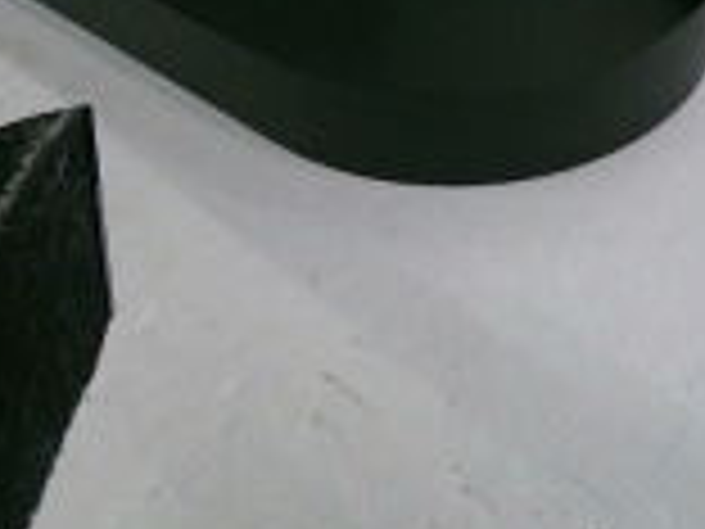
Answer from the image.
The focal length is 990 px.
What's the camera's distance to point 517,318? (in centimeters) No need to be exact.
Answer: Approx. 22 cm.
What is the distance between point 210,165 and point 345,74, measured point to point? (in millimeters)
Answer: Approx. 48 mm.
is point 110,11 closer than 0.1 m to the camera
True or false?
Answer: False.
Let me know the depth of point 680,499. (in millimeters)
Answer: Approx. 186 mm.
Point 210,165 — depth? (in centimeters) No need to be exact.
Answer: Approx. 26 cm.
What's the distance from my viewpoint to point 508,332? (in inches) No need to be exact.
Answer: Approx. 8 in.
